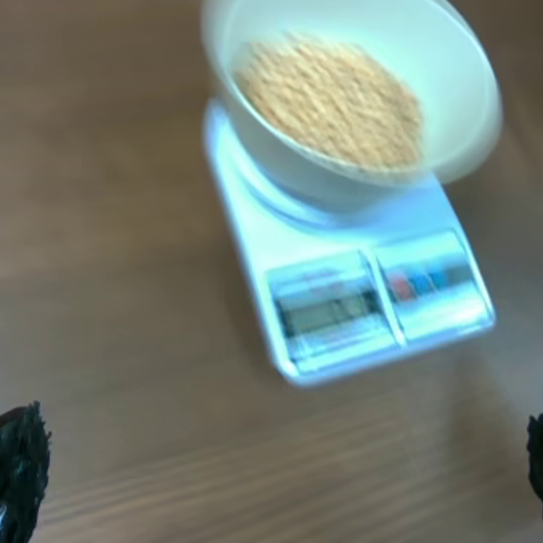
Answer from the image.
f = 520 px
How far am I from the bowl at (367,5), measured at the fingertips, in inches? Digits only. 12.7
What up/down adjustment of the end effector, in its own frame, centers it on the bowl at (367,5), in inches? 2.7 up
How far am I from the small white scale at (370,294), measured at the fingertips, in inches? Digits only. 9.0
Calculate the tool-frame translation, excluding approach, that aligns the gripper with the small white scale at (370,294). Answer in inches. 1.6 to the right, 3.6 down
